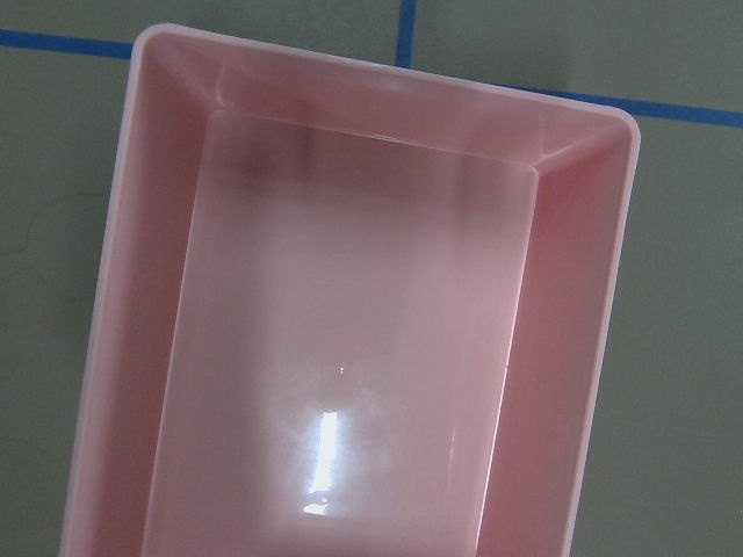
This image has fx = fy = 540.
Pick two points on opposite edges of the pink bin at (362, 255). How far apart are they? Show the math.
True size ≈ 24.8 cm
Opposite edges: (98, 288), (600, 365)
Size in pixels = √((600 − 98)² + (365 − 288)²) = 508 px
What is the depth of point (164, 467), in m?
0.354
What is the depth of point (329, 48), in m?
0.352
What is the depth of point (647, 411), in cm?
37.5
